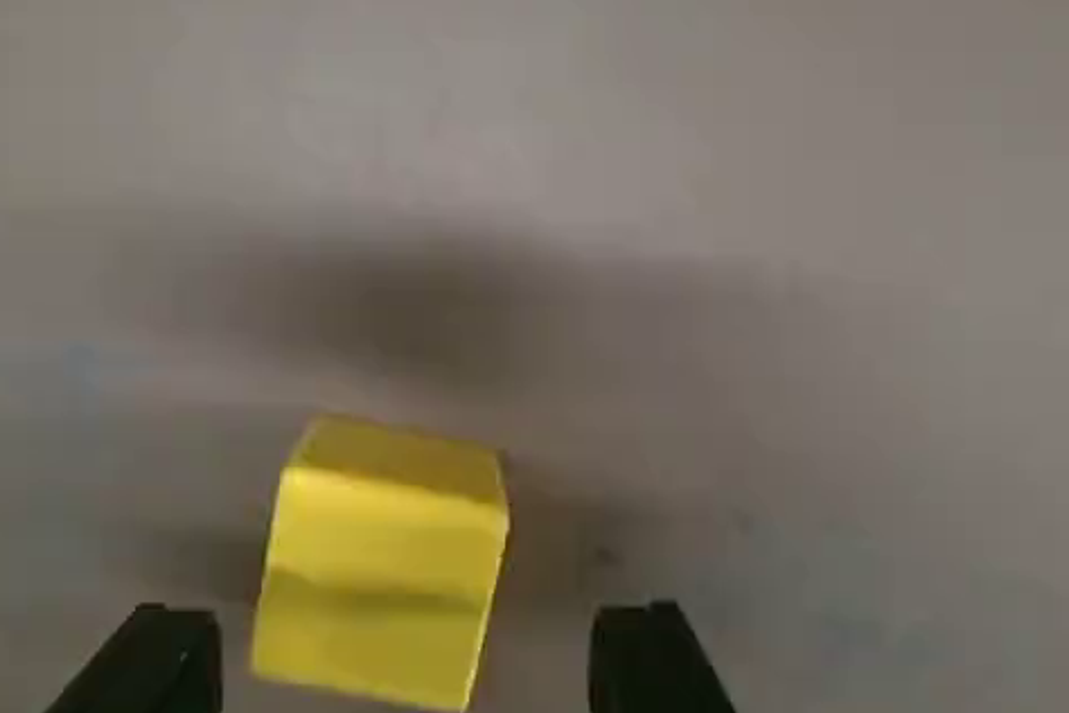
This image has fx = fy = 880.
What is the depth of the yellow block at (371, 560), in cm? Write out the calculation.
Physical span ≈ 5.0 cm
Opposite edges: (267, 540), (497, 586)
Span in pixels = √((497 − 267)² + (586 − 540)²) = 235 px
Distance from the camera = focal length × physical span / span in pixels = 880 × 5.0 / 235 = 18.7 cm
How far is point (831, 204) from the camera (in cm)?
22.5
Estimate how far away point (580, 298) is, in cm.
22.7
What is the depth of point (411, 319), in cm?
22.7
